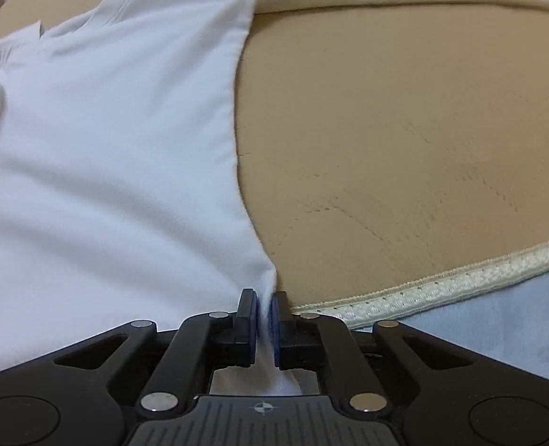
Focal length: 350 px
Q1. What distance separates the surface at [479, 249] from the camera? I need it in centimetres.
A1. 16.0 cm.

Q2. The surface at [256, 276] and the surface at [375, 198]: which of them is farther from the lens?
A2. The surface at [375, 198].

Q3. Can you tell me whether the surface at [146, 311] or the surface at [199, 170] is closer to the camera?
A3. The surface at [146, 311].

Q4. Say whether the surface at [301, 192] is located less than 9.9 cm from the camera that shot this. Yes or no?
A4. No.

Q5. From the viewpoint of this shot, is the surface at [92, 159] under 10 cm away? Yes or no?
A5. No.

